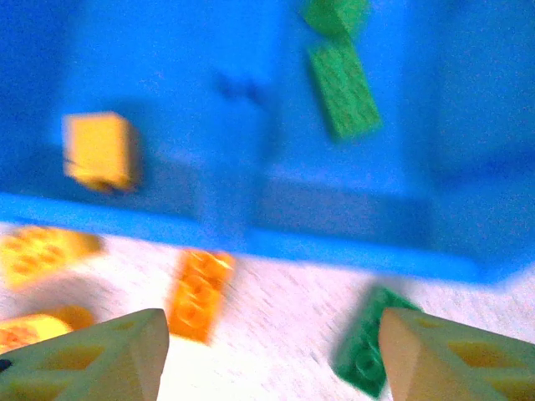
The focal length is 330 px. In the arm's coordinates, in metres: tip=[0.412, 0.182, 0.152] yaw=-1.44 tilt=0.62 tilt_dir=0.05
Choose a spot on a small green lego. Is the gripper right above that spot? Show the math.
Small green lego: pixel (335, 18)
Where the gripper would land: (261, 285)
Gap right in the picture ≈ 0.053 m
Gap up in the picture ≈ 0.187 m
Picture right, in the arm's axes = (cos(yaw), sin(yaw)) = (cos(-1.44), sin(-1.44)) = (0.130, -0.991)
Picture up, in the arm's axes = (-sin(yaw), cos(yaw)) = (0.991, 0.130)
Move = gap right · picture right + gap up · picture up = 0.053 · (0.130, -0.991) + 0.187 · (0.991, 0.130) = (0.192, -0.028) m
New position = tip + move = (0.412, 0.182) + (0.192, -0.028) = (0.604, 0.154) m
Distance to move = √(0.192² + (-0.028)²) = 0.194 m
Lined up (within 0.02 m)? 0.194 ≥ 0.02, so no
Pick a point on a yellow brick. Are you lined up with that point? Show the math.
Yellow brick: pixel (101, 139)
Where the gripper would land: (261, 285)
Gap right in the picture ≈ -0.098 m
Gap up in the picture ≈ 0.091 m
Picture right, in the arm's axes = (cos(yaw), sin(yaw)) = (cos(-1.44), sin(-1.44)) = (0.130, -0.991)
Picture up, in the arm's axes = (-sin(yaw), cos(yaw)) = (0.991, 0.130)
Move = gap right · picture right + gap up · picture up = -0.098 · (0.130, -0.991) + 0.091 · (0.991, 0.130) = (0.077, 0.109) m
New position = tip + move = (0.412, 0.182) + (0.077, 0.109) = (0.489, 0.291) m
Distance to move = √(0.077² + 0.109²) = 0.133 m
Lined up (within 0.02 m)? 0.133 ≥ 0.02, so no
